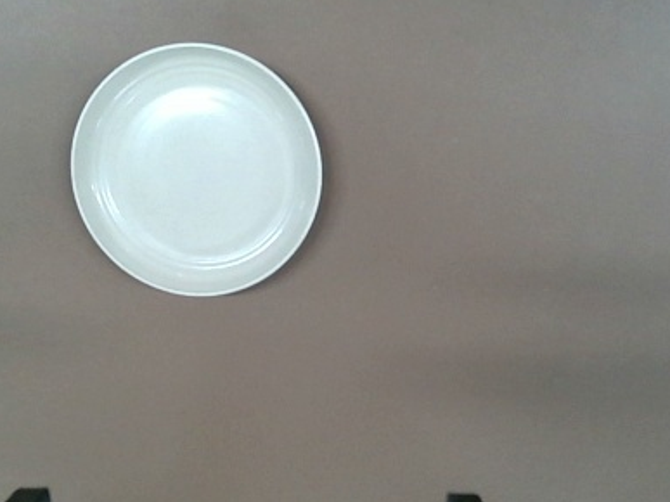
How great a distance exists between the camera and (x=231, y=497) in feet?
2.005

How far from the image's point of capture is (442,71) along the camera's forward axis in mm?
531

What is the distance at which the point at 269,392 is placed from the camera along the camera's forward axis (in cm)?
58.8

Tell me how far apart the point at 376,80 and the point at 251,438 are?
0.329 m

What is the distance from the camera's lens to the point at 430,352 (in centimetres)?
57.9

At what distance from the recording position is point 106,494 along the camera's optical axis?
2.006 feet

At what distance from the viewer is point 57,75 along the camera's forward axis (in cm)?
53.0

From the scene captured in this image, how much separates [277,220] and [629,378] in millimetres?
330

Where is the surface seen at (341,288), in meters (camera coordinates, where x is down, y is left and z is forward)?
(0.032, -0.005, 0.568)

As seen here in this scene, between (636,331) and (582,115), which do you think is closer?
(582,115)

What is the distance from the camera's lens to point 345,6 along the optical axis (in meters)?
0.520

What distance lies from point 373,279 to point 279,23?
0.219 metres

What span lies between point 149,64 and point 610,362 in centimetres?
45.2

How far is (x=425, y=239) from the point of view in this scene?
55.9 centimetres

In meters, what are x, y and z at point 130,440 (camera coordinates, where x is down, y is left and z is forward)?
(0.174, 0.187, 0.599)

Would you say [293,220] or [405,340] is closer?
[293,220]

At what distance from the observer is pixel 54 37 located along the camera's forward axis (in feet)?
1.717

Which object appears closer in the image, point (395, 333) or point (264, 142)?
point (264, 142)

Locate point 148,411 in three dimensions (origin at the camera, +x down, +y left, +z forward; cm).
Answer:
(14.5, 16.9, 59.3)

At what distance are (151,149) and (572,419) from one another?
427 mm

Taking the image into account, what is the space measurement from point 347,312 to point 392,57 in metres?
0.210
